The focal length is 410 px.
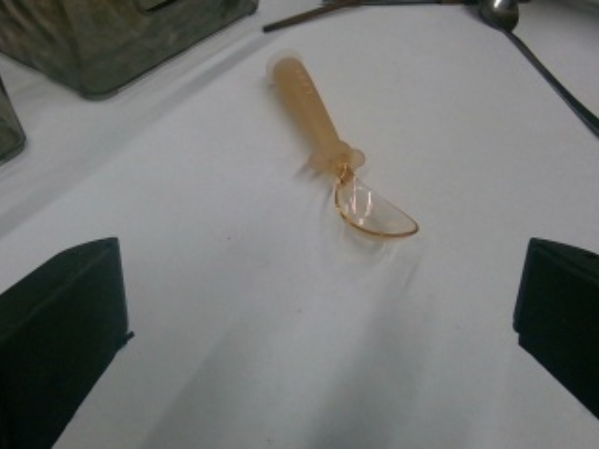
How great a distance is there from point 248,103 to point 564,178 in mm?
169

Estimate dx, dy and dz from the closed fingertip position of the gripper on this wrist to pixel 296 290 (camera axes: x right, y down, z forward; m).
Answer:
(-0.006, 0.017, 0.034)

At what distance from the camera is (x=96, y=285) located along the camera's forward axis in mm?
69

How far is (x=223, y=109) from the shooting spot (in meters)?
0.21

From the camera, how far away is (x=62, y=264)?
6.8cm

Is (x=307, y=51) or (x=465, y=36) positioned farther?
(x=465, y=36)

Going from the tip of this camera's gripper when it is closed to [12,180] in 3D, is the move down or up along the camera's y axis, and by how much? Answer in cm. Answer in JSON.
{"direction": "up", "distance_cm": 2.5}

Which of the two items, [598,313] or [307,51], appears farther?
[307,51]

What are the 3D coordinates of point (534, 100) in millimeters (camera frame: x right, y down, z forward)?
(148, -79, 262)

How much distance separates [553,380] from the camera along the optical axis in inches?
5.56

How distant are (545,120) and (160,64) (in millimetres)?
227

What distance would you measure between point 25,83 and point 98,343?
0.19 meters

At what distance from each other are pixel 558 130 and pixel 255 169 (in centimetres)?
18.5

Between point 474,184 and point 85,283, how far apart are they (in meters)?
0.18

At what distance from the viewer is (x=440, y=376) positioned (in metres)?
0.14

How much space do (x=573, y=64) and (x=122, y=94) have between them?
0.31m

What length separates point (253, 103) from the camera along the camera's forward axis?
0.21 meters

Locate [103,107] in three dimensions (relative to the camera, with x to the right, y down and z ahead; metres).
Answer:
(-0.096, -0.057, 0.194)

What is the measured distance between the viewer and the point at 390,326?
5.69 inches

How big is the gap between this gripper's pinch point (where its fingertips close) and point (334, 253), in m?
0.05

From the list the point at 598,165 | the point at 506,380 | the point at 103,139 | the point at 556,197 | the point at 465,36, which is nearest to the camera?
the point at 506,380

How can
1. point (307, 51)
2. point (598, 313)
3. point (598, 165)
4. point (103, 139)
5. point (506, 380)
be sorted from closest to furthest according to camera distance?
point (598, 313) → point (506, 380) → point (103, 139) → point (598, 165) → point (307, 51)

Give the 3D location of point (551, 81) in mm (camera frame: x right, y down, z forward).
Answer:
(168, -96, 278)

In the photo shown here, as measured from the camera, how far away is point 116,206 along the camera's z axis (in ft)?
0.52

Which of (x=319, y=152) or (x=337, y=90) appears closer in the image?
(x=319, y=152)

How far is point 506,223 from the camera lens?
186 mm

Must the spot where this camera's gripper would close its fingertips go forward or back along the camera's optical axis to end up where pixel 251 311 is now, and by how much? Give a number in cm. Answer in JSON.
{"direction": "forward", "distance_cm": 2.6}
